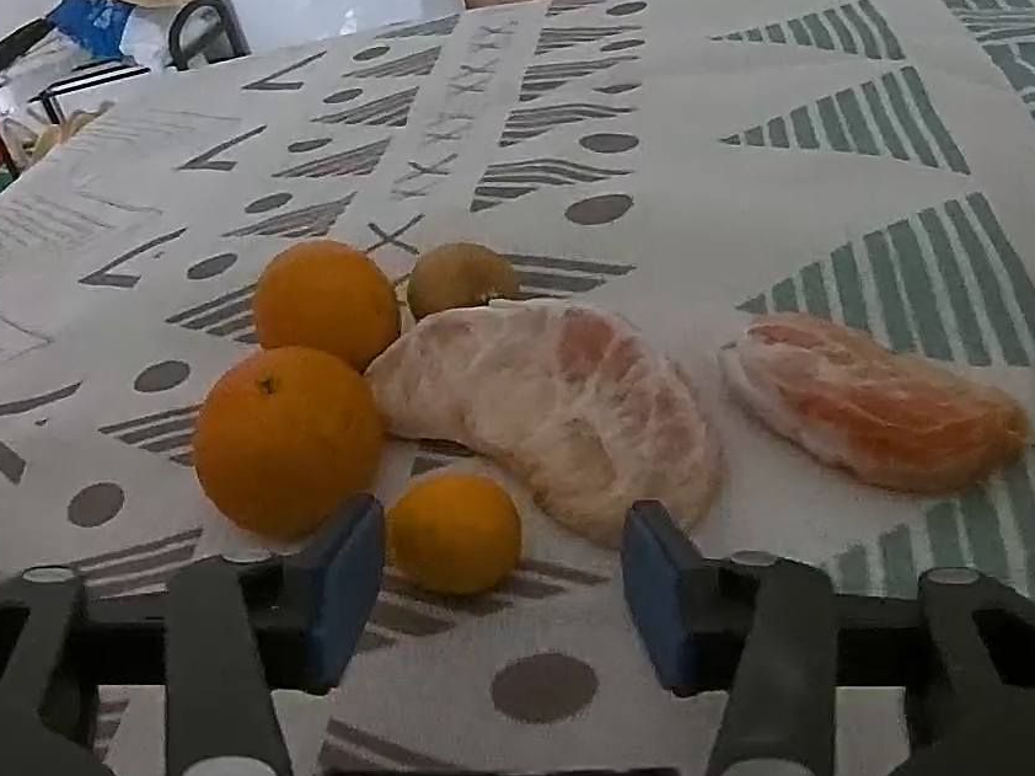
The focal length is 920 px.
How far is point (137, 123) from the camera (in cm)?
46.6
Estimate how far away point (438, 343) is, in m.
0.21
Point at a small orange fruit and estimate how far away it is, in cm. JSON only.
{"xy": [287, 431], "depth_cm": 18.2}
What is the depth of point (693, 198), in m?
0.26
